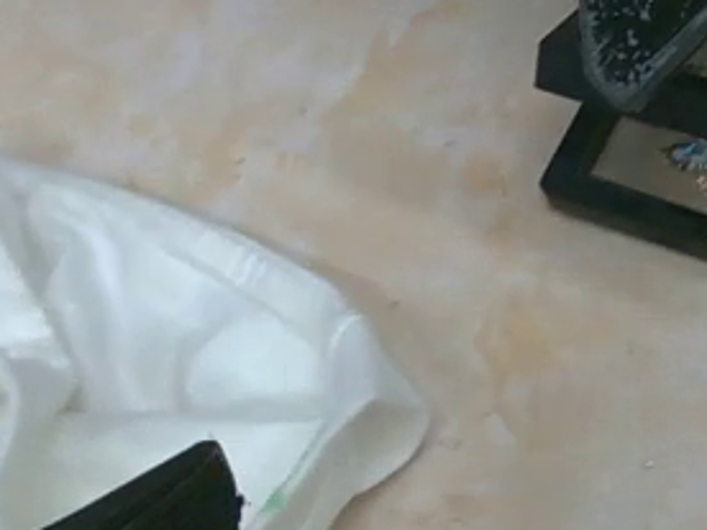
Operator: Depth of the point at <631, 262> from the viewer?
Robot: 25.7 cm
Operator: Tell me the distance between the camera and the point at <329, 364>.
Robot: 24.7 cm
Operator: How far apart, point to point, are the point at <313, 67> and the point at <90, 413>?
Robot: 11.9 cm
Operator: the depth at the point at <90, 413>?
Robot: 26.4 cm
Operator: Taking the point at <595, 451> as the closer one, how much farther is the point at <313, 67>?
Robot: 8.7 cm
